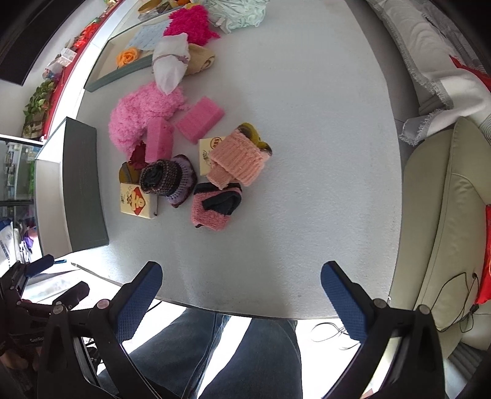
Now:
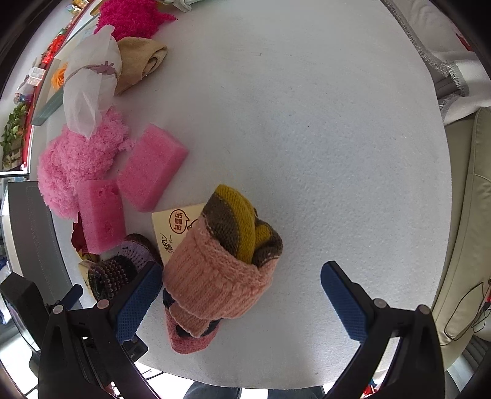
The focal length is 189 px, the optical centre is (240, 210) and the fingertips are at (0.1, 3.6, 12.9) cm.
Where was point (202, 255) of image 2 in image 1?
[234, 138]
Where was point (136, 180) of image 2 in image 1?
[191, 123]
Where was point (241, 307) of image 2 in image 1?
[250, 168]
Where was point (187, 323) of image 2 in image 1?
[217, 178]
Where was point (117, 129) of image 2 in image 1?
[182, 96]
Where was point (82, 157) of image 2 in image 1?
[158, 104]
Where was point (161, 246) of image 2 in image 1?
[201, 158]
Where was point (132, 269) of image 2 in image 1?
[180, 170]
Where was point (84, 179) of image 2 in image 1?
[156, 117]
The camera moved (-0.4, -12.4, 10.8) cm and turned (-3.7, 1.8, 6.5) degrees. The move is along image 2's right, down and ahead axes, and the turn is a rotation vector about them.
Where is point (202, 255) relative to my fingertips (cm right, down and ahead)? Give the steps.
In image 1: (234, 138)
Lens distortion: small
With the camera's turn undone = (234, 138) rotated by (3.7, -1.8, -6.5) degrees = (219, 125)
Parallax in y = 125 - 255 = -130 px
Pixels from centre = 125 - 210 = -85 px
Depth = (focal length * move down - pixels from centre * move ahead) / parallax = (189 * (-12.4) - (-85) * 10.8) / (-130) = (-2343.6 - (-918)) / (-130) = -1425.6 / (-130) = 11.0 cm
Right of the camera ~ -2.3 cm
Down from the camera ~ 2.7 cm
From the fingertips = (right, down, depth) - fingertips = (-2.3, 2.7, 11.0) - (0.1, 3.6, 12.9) = (-2.4, -0.9, -1.9) cm
Between the fingers? maybe
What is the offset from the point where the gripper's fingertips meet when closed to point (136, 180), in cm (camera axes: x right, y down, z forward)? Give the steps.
In image 1: (191, 123)
Lens distortion: too large to triangulate
Depth ~ 17.2 cm
Right of the camera ~ -10.7 cm
Down from the camera ~ -3.0 cm
From the fingertips = (right, down, depth) - fingertips = (-10.7, -3.0, 17.2) - (0.1, 3.6, 12.9) = (-10.8, -6.6, 4.3) cm
Between the fingers? no
